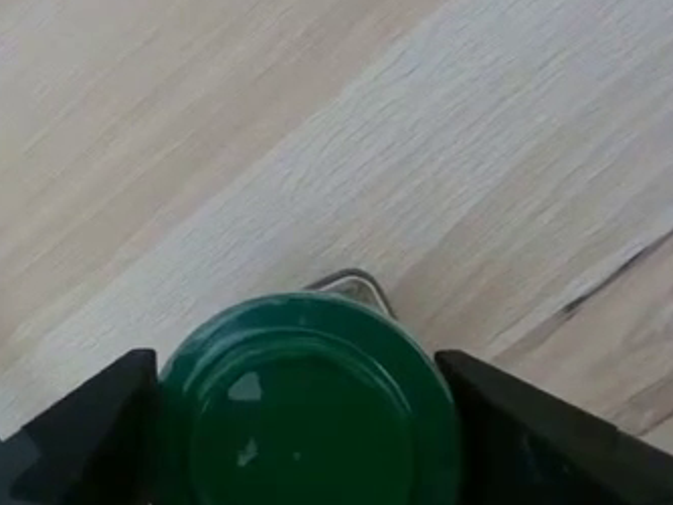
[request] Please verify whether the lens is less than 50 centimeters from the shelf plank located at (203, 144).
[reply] Yep.
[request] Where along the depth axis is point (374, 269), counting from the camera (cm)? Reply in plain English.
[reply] 19.3 centimeters or so.
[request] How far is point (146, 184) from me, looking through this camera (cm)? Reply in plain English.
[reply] 19.9 centimeters, roughly.
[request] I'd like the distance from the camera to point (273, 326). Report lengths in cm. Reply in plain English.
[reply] The depth is 8.9 centimeters.
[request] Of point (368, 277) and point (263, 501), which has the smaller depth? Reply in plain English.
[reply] Point (263, 501), I think.
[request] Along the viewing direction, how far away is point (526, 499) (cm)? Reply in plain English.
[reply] Roughly 8.2 centimeters.
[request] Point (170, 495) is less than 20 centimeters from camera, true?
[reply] Yep.
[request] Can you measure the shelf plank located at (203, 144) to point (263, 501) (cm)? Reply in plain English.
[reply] Around 13.4 centimeters.
